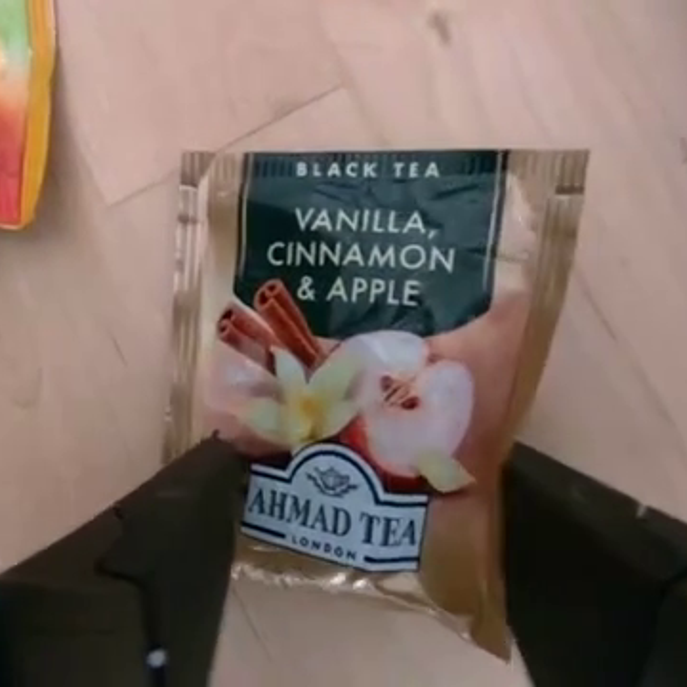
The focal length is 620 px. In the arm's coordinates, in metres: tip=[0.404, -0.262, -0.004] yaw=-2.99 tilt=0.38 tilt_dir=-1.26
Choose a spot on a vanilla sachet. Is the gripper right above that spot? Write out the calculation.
Vanilla sachet: at (373, 373)
Spot straight below the gripper: (354, 452)
Error right in the picture ≈ 0.002 m
Error up in the picture ≈ 0.014 m
Picture right, in the arm's axes = (cos(yaw), sin(yaw)) = (cos(-2.99), sin(-2.99)) = (-0.989, -0.151)
Picture up, in the arm's axes = (-sin(yaw), cos(yaw)) = (0.151, -0.989)
Move = error right × picture right + error up × picture up = 0.002 × (-0.989, -0.151) + 0.014 × (0.151, -0.989) = (0.000, -0.014) m
Target = tip + move = (0.404, -0.262) + (0.000, -0.014) = (0.404, -0.276) m
Length of the move = √(0.000² + (-0.014)²) = 0.014 m
Lined up (within 0.02 m)? 0.014 < 0.02, so yes
